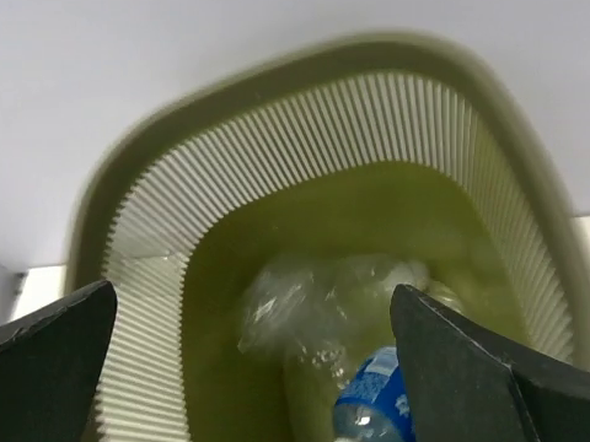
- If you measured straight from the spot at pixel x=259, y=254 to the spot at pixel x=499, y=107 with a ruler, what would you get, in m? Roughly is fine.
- approx. 0.24 m
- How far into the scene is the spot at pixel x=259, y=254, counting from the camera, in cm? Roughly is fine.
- approx. 42 cm
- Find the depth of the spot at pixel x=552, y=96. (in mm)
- approx. 368 mm
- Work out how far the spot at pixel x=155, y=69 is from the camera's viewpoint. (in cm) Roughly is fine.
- approx. 37 cm
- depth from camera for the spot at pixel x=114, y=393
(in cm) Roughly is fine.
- approx. 26 cm
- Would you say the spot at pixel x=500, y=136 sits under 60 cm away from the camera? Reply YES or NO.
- YES
